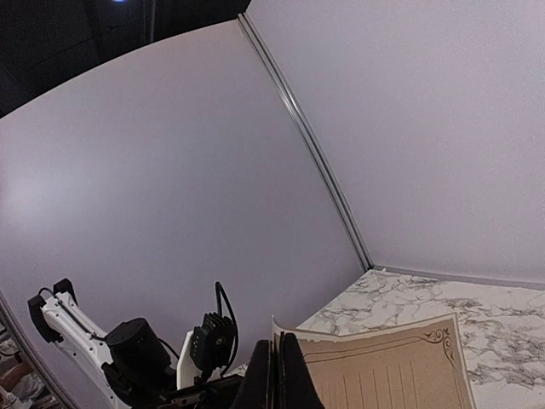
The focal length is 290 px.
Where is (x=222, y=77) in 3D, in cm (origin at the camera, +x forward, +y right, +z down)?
(83.1, -12.9, -37.7)

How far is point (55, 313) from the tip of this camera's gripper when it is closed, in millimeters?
464

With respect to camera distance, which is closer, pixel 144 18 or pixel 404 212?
pixel 404 212

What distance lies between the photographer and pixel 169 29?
258.4cm

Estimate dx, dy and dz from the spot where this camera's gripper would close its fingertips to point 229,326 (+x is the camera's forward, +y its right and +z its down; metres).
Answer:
(0.160, -0.034, 0.063)

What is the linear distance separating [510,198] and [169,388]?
2.087 ft

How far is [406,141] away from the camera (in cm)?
60.9

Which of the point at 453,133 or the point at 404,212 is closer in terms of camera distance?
the point at 453,133

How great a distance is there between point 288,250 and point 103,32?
313.6 cm

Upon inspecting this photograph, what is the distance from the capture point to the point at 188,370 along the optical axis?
251mm

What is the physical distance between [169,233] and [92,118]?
38.5 centimetres

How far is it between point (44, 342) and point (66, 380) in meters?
0.125

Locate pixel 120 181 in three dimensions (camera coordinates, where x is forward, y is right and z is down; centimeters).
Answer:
(69.9, -37.6, -5.3)

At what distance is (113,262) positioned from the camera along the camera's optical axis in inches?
26.50

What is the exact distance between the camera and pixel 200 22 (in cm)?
268.8

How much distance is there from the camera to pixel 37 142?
614 millimetres

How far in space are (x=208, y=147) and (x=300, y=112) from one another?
12.54 inches

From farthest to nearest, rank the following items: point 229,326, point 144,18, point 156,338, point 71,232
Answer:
point 144,18, point 71,232, point 156,338, point 229,326

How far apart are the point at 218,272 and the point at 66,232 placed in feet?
1.387

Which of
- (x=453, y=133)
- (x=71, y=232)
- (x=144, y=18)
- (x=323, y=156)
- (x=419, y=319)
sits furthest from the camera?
(x=144, y=18)

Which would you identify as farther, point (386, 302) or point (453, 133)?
point (386, 302)

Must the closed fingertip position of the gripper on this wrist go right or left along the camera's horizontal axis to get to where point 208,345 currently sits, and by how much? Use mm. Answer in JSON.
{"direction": "left", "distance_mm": 53}

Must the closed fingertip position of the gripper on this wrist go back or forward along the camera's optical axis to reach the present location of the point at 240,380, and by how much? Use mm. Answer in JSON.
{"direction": "forward", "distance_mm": 173}

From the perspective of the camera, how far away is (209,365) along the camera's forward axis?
0.245 m

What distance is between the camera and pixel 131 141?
71.8 cm

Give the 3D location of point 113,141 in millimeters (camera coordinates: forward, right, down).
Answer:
(699, -403, -163)

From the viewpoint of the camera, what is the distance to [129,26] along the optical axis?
2.639 meters
